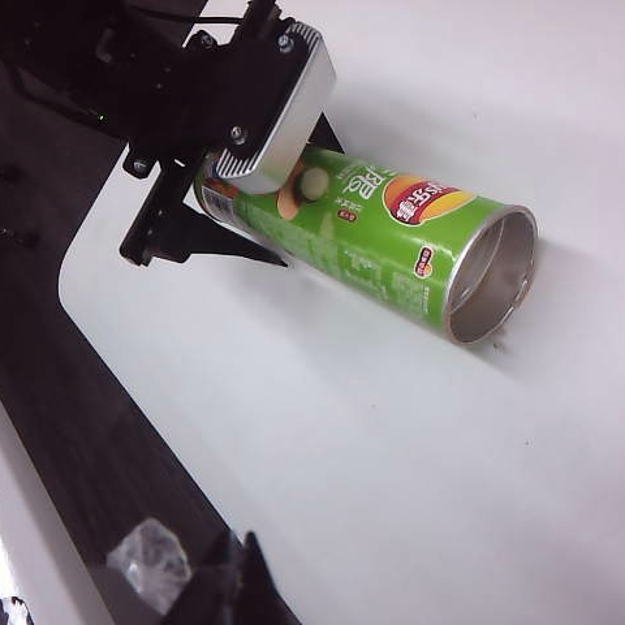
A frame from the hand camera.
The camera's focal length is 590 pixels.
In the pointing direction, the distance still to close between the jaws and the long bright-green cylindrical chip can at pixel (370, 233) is 7.6 inches.
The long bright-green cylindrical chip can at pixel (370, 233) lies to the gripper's right.
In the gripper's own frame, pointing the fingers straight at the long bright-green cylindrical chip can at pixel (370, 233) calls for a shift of 1.6 inches right and 1.3 inches down.
